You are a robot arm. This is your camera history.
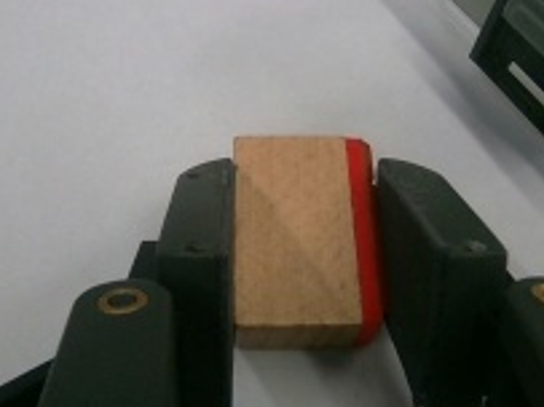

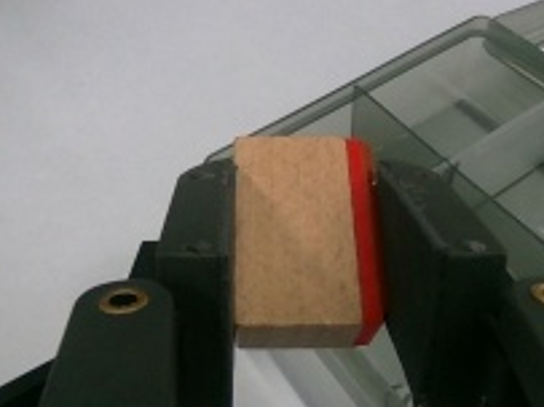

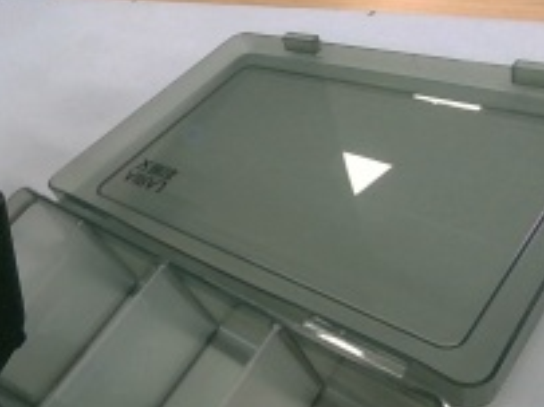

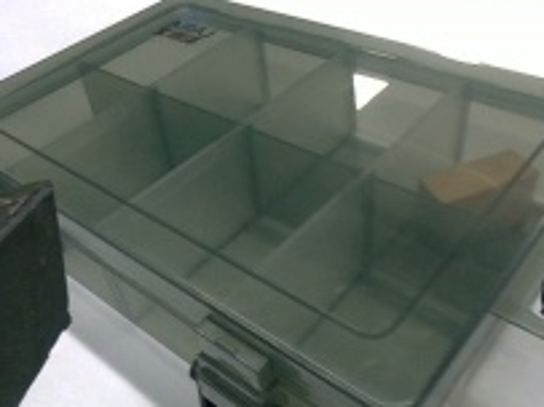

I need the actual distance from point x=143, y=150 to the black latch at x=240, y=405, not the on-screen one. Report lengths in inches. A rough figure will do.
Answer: 5 inches
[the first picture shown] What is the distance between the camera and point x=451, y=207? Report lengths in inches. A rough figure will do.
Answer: It's roughly 3 inches from the lens.
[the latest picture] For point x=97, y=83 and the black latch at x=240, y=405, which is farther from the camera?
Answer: Looks like point x=97, y=83.
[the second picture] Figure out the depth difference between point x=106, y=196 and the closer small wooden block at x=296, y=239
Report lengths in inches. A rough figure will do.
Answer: By about 6 inches.
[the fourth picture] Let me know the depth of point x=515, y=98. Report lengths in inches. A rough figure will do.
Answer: Estimated at 8 inches.
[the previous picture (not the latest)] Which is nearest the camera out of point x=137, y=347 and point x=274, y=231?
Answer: Point x=137, y=347 is nearer.
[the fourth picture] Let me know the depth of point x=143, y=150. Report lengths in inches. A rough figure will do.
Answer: The depth is 9 inches.
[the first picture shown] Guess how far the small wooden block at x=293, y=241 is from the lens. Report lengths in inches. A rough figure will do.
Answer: Roughly 3 inches.
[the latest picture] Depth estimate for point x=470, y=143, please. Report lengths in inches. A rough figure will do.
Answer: Point x=470, y=143 sits about 7 inches away.
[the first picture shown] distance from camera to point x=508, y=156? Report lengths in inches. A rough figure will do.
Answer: That's 5 inches.
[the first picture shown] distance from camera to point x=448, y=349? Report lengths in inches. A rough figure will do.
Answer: 3 inches from the camera.
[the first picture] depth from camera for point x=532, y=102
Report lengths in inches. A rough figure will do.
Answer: The camera is 4 inches from point x=532, y=102.
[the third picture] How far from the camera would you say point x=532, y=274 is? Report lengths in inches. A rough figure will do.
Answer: Roughly 7 inches from the viewpoint.
